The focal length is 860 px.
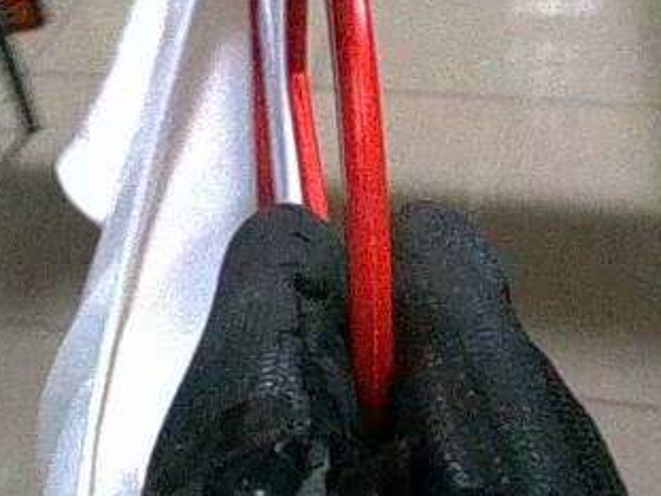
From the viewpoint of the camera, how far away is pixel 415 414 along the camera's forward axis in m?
0.07

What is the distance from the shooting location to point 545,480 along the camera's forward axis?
2.36 inches

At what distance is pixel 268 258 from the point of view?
0.08m

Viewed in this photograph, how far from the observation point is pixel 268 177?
0.433 ft

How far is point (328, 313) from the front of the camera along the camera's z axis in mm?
71

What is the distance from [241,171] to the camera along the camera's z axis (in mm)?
136

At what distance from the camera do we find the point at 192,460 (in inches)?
2.43

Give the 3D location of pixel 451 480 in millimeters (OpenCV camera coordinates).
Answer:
(8, 15, 60)

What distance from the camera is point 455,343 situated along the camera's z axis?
0.224 feet

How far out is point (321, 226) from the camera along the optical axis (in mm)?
84
